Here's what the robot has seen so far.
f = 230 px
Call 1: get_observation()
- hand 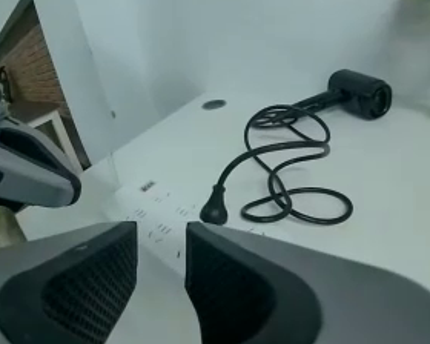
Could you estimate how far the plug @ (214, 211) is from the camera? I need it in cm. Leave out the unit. 23.3
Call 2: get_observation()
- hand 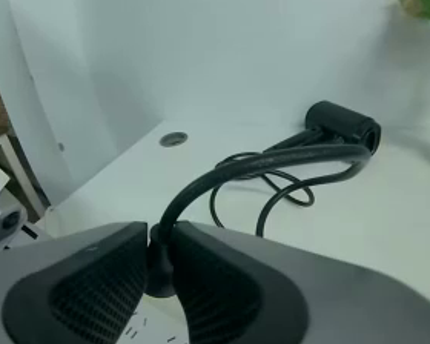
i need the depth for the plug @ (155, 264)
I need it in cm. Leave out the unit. 11.5
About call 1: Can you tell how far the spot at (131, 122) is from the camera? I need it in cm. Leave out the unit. 81.6
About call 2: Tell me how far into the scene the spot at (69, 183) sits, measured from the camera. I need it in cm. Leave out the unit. 72.3
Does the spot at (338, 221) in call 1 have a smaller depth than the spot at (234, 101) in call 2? yes
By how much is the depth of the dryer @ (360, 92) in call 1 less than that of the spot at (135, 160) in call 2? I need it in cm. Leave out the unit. 9.4
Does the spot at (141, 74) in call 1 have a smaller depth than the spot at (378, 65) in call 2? no
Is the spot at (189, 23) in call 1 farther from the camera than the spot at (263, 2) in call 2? yes
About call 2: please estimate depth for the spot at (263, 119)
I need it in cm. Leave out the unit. 51.9
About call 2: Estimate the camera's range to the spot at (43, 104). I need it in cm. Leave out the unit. 53.5
